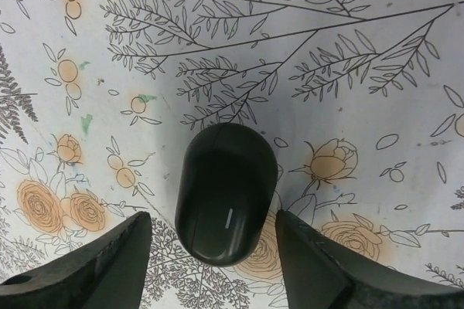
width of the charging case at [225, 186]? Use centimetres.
3.7 cm or so.
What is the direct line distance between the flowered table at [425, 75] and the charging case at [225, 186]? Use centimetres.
About 7.8 cm apart.
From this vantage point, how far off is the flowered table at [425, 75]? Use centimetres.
The camera is 11.0 cm from the flowered table at [425, 75].
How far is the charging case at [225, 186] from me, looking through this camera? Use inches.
Close to 5.0 in.
